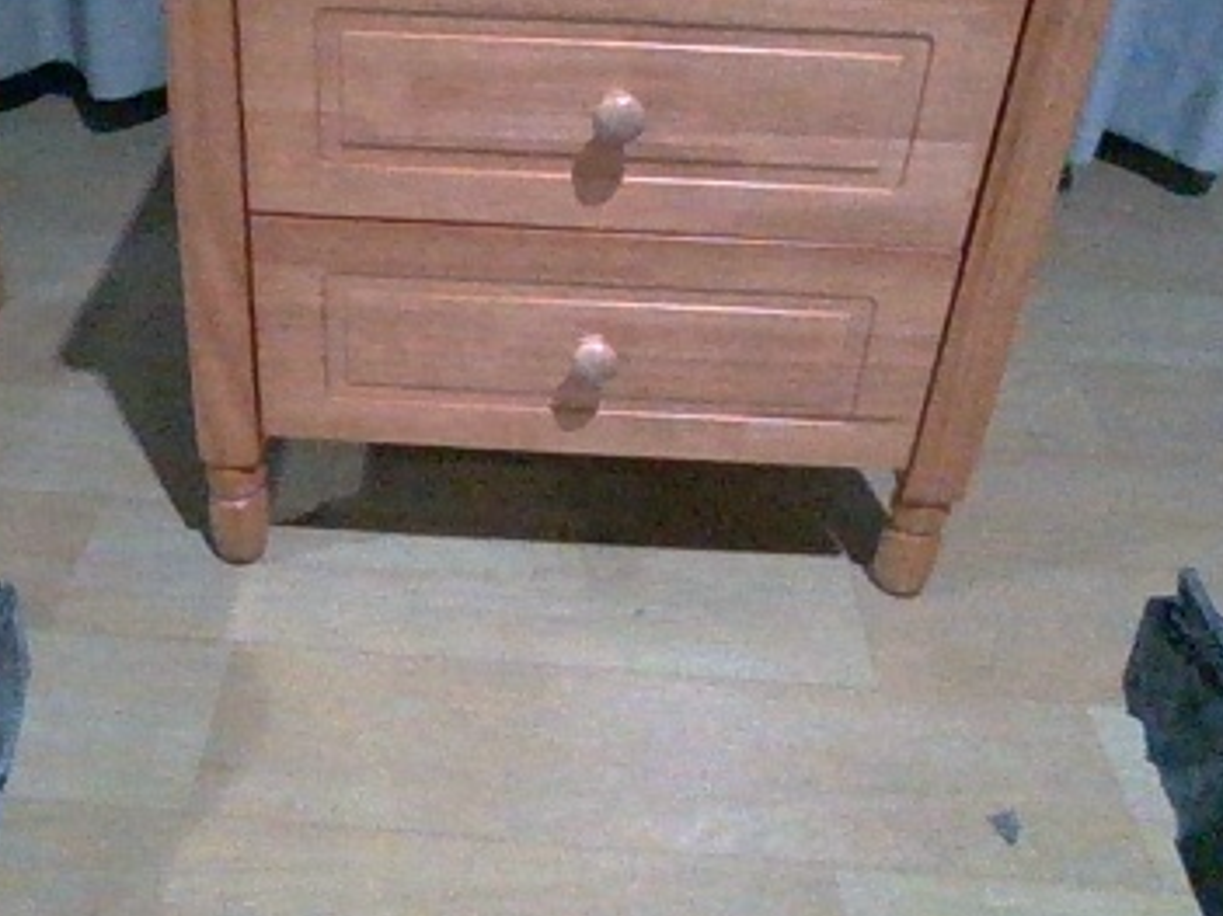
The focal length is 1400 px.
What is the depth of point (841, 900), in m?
0.65
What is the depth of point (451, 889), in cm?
65.1
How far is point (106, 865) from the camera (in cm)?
65.4
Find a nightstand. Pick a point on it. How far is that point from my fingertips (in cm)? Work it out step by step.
Where the fingertips would meet: pixel (570, 644), depth ≈ 10.2 cm
Nightstand: pixel (639, 26), depth ≈ 64.4 cm
Forward = object depth - fingertip depth = 64.4 - 10.2 = 54.2 cm
Right of the fingertips ≈ 8.0 cm
Down from the fingertips ≈ -17.2 cm
Straight-line distance = √(forward² + right² + down²) = √(54.2² + 8.0² + (-17.2)²) = 57.4 cm
